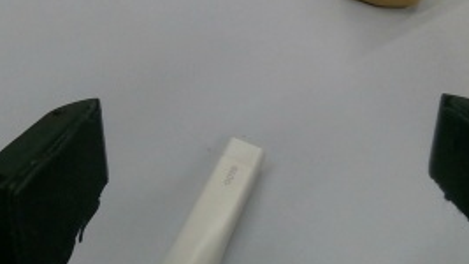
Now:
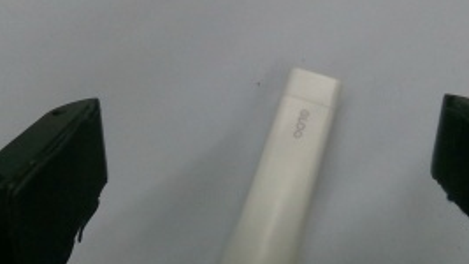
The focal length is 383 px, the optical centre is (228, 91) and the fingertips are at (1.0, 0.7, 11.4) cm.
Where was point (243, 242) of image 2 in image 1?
[179, 249]
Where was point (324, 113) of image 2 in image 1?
[249, 170]
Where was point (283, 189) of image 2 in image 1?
[213, 218]
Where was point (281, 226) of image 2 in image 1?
[210, 244]
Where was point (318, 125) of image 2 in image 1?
[244, 178]
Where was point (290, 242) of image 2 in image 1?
[213, 256]
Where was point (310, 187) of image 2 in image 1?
[231, 220]
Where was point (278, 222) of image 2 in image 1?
[208, 241]
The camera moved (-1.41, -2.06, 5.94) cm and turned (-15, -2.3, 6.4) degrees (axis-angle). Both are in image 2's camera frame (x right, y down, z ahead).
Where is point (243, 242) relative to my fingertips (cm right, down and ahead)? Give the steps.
In image 1: (179, 249)
Lens distortion: small
Without the rotation = (179, 249) rotated by (15, 2.3, -6.4) degrees = (209, 144)
Parallax in y = 144 - 242 = -98 px
Pixels from centre = 144 - 91 = 53 px
Depth = (focal length · move down - pixels from centre · move ahead) / parallax = (383 · (-2.06) - 53 · 5.94) / (-98) = (-788.98 - 314.82) / (-98) = -1103.8 / (-98) = 11.3 cm
Right of the camera = (x - centre x) · depth / focal length = (243 - 228) · 11.3 / 383 = 0.4 cm
Down from the camera = (y - centre y) · depth / focal length = (242 - 91) · 11.3 / 383 = 4.5 cm
From the fingertips = (right, down, depth) - fingertips = (0.4, 4.5, 11.3) - (1.0, 0.7, 11.4) = (-0.6, 3.8, -0.1) cm
Between the fingers? no
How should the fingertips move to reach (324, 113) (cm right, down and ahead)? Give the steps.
In image 1: (249, 170)
Lens distortion: small
Without the rotation = (249, 170) rotated by (15, 2.3, -6.4) degrees = (267, 65)
Parallax in x = 267 - 324 = -57 px
Pixels from centre = 267 - 228 = 39 px
Depth = (focal length · move right - pixels from centre · move ahead) / parallax = (383 · (-1.41) - 39 · 5.94) / (-57) = (-540.03 - 231.66) / (-57) = -771.69 / (-57) = 13.5 cm
Right of the camera = (x - centre x) · depth / focal length = (324 - 228) · 13.5 / 383 = 3.4 cm
Down from the camera = (y - centre y) · depth / focal length = (113 - 91) · 13.5 / 383 = 0.8 cm
From the fingertips = (right, down, depth) - fingertips = (3.4, 0.8, 13.5) - (1.0, 0.7, 11.4) = (2.4, 0.1, 2.1) cm
Between the fingers? no
